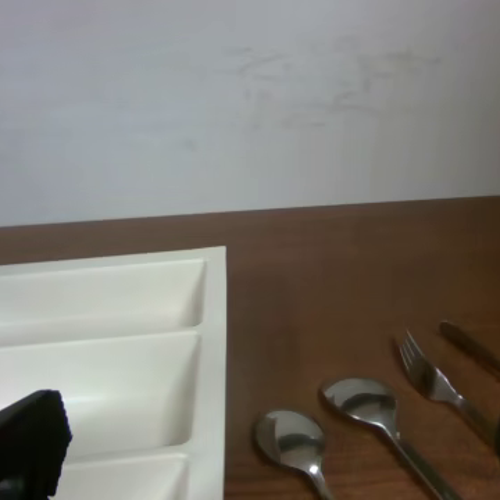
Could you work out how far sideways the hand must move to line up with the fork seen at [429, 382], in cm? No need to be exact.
right by 11 cm
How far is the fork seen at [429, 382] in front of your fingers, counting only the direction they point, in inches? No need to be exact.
roughly 7 in
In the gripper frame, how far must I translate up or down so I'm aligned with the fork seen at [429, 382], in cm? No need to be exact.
down by 15 cm
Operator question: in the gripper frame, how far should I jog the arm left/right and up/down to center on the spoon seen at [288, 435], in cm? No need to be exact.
right by 1 cm, then down by 16 cm
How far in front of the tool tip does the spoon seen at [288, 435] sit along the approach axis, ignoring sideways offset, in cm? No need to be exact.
roughly 15 cm
